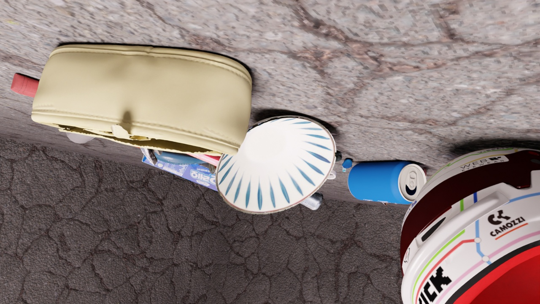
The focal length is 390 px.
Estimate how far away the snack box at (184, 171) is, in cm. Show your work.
Edge pixels: (143, 156), (216, 185)
Physical size: about 19.4 cm
Size in the image = sqrt((216 - 143)^2 + (185 - 156)^2) = 79 px
Distance from the camera = focal length * physical size / size in the image = 390 * 19.4 / 79 = 95.8 cm
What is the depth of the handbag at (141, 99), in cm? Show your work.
Edge pixels: (37, 84), (250, 111)
Physical size: about 22.8 cm
Size in the image = sqrt((250 - 37)^2 + (111 - 84)^2) = 215 px
Distance from the camera = focal length * physical size / size in the image = 390 * 22.8 / 215 = 41.4 cm
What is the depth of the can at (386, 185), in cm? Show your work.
Edge pixels: (348, 177), (426, 181)
Physical size: about 15.4 cm
Size in the image = sqrt((426 - 348)^2 + (181 - 177)^2) = 78 px
Distance from the camera = focal length * physical size / size in the image = 390 * 15.4 / 78 = 77.0 cm
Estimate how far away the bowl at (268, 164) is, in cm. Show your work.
Edge pixels: (216, 166), (333, 166)
Physical size: about 17.1 cm
Size in the image = 333 - 216 = 117 px
Distance from the camera = focal length * physical size / size in the image = 390 * 17.1 / 117 = 57.0 cm
